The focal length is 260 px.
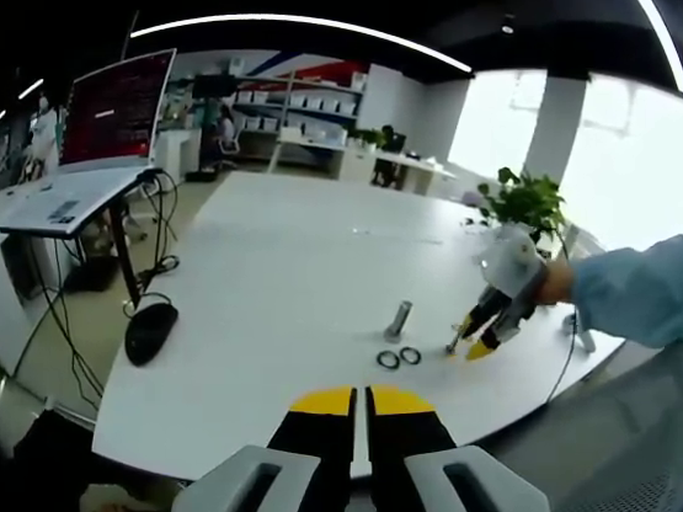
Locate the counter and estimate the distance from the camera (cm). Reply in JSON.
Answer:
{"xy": [278, 280], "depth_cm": 46.7}

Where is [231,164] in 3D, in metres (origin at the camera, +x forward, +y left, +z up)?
(4.367, 2.059, 1.725)

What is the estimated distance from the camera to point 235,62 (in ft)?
13.57

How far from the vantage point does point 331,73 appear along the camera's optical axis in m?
4.71

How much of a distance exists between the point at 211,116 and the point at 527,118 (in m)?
4.43

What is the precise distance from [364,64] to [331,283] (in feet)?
19.77

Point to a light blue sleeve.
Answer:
[654,293]

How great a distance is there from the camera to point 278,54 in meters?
4.43

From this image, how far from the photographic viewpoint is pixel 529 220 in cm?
83.3

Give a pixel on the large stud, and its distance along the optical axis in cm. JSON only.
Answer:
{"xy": [398, 320], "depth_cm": 37.6}

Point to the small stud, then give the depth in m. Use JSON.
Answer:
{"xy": [451, 345], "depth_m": 0.366}

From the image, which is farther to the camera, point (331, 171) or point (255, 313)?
point (331, 171)

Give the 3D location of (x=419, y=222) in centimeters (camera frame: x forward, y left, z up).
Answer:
(92.1, -28.3, 12.6)

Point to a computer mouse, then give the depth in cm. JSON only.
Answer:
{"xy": [150, 331], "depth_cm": 27.0}

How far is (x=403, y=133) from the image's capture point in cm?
534.0

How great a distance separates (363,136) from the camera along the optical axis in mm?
3316

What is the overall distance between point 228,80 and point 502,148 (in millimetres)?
4010

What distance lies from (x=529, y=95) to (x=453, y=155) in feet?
6.02

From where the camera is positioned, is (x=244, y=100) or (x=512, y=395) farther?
(x=244, y=100)

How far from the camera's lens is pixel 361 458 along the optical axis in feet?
0.70

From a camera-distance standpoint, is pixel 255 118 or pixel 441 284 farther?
pixel 255 118

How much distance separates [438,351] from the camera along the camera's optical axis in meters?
0.38
